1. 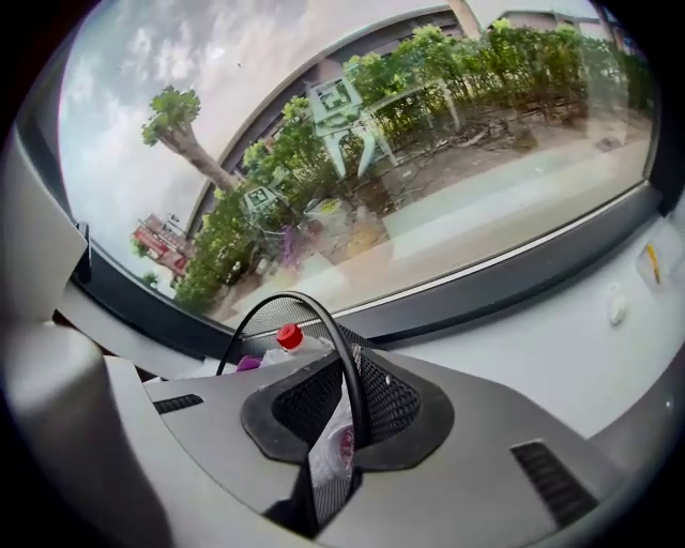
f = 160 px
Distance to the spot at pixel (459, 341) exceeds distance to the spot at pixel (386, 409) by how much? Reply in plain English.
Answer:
Looks like 21.8 cm.
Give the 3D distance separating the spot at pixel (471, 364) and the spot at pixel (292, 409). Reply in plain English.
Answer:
Straight line: 36.2 cm.
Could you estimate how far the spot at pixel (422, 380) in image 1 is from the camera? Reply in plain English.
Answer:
Approximately 6.1 cm.
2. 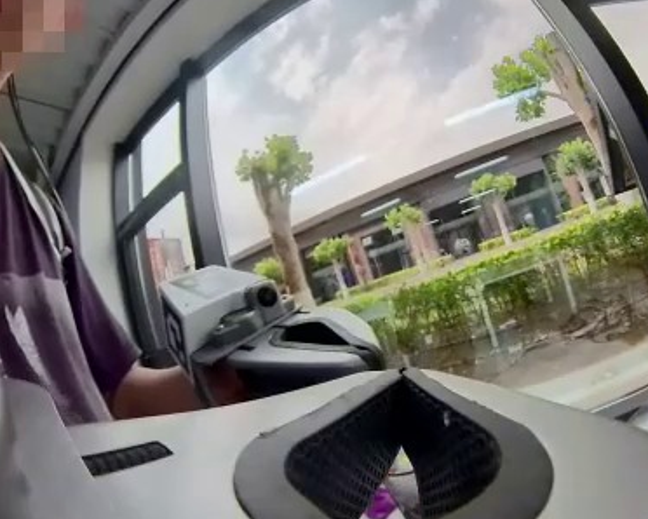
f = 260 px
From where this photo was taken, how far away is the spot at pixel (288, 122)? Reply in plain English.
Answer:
107.3 cm or so.
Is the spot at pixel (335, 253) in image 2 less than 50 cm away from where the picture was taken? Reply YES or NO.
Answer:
NO
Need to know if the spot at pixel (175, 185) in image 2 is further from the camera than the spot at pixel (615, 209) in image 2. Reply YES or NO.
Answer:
YES
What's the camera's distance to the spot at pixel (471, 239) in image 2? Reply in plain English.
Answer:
That's 75.0 cm.
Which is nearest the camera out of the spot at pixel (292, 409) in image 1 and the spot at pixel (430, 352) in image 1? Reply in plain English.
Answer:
The spot at pixel (292, 409) in image 1.
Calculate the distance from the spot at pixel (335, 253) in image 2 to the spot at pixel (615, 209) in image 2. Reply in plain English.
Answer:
Around 98.2 cm.
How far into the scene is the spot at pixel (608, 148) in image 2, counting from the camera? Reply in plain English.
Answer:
I'd estimate 45.9 cm.
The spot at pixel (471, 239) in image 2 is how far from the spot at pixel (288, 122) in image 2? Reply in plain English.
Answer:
Close to 88.9 cm.
